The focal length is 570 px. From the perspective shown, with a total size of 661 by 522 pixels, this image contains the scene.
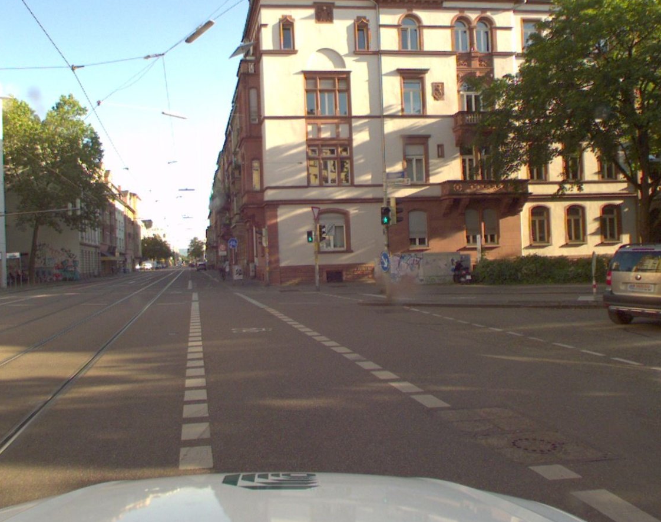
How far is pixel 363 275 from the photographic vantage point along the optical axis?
112 feet

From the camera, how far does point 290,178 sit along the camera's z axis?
33.2m

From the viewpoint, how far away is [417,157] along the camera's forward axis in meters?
35.1

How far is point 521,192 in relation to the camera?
35232 millimetres

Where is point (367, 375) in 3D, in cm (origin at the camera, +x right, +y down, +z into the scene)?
(43, 143, 740)

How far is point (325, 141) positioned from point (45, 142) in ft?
116

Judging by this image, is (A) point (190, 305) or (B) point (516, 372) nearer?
(B) point (516, 372)

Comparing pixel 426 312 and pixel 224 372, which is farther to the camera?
pixel 426 312

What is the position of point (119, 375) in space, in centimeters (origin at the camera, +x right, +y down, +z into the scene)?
(-287, 153, 745)

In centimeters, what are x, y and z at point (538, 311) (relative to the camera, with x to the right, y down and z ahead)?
(514, 125, 1526)

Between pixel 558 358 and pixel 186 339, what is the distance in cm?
646

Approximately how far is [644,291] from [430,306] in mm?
6090

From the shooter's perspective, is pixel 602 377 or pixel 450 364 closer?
pixel 602 377

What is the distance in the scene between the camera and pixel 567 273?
89.9 feet

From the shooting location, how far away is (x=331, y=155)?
34140 millimetres

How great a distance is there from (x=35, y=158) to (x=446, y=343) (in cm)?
5261

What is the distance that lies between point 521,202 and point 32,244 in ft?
154

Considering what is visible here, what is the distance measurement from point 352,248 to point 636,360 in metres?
25.7

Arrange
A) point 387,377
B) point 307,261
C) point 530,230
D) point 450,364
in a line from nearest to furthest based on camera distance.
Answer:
point 387,377 < point 450,364 < point 307,261 < point 530,230

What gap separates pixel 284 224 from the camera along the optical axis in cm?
3307

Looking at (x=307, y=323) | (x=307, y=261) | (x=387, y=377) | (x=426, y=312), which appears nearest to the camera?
(x=387, y=377)

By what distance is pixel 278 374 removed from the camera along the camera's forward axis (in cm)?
742

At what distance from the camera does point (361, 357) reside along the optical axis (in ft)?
28.7
